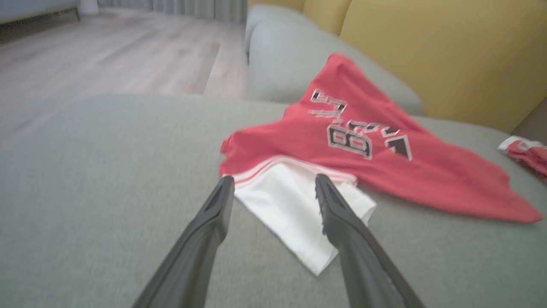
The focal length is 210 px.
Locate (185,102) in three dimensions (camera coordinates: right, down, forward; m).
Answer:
(-0.158, -0.110, 0.372)

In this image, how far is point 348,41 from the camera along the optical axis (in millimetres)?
1328

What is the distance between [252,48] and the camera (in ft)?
3.835

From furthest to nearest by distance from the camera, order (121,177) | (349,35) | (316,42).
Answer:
(349,35), (316,42), (121,177)

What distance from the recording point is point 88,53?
141.9cm

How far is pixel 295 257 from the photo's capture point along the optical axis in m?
0.182

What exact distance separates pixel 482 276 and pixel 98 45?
2356mm

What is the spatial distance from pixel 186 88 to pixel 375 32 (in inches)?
42.54

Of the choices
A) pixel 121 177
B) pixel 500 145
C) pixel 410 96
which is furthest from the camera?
pixel 410 96

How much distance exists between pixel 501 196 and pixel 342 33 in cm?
150.2

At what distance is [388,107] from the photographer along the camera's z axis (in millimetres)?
346

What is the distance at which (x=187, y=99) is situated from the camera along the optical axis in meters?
0.382

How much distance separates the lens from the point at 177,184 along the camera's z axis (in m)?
0.220

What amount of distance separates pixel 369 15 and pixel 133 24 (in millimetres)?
2447

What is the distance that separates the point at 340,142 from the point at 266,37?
0.955 metres

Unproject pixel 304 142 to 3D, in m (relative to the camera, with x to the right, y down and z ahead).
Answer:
(0.035, -0.024, 0.242)

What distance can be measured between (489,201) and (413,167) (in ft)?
0.357

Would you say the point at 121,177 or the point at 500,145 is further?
the point at 500,145

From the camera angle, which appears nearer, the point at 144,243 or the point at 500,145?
the point at 144,243

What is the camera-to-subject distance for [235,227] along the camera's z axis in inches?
7.62

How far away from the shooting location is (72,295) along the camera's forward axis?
14.0 centimetres

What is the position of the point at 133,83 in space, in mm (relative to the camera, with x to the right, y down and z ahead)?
(-806, -463, 1182)

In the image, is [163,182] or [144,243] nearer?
[144,243]
